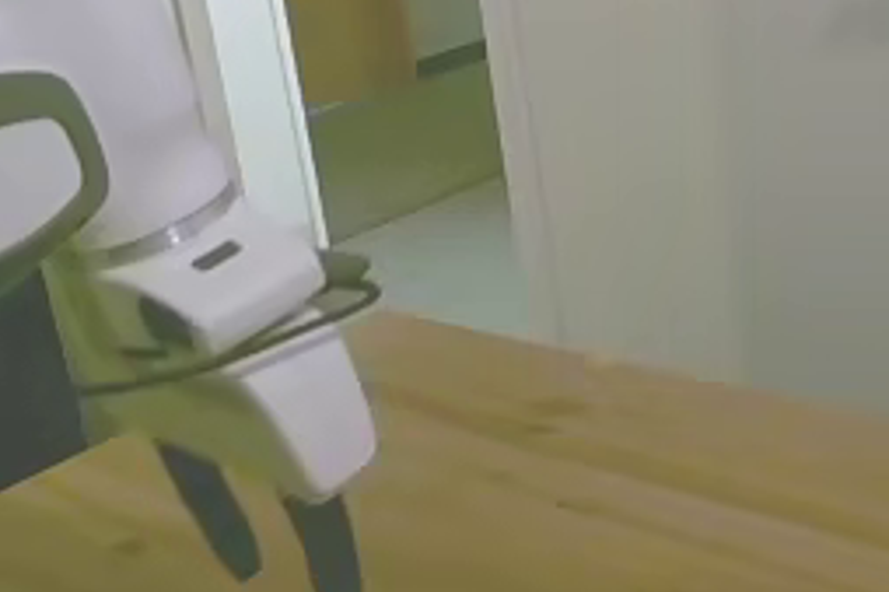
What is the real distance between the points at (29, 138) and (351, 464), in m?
0.192
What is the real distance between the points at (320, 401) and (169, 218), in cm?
10.1
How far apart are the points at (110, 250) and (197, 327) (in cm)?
5.6
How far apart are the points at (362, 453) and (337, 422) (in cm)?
2.0
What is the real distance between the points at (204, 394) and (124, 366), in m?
0.075
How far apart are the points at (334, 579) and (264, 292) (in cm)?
16.6
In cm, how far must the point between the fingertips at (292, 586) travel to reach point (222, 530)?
4.8
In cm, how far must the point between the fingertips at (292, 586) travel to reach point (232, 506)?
5.3
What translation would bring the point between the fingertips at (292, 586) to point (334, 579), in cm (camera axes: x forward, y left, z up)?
-4.6, -3.0, 1.8
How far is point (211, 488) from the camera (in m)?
0.706
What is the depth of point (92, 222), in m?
0.551
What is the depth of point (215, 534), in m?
0.709
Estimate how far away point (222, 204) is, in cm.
60.5
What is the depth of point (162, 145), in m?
0.581
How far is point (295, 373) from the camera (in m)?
0.575
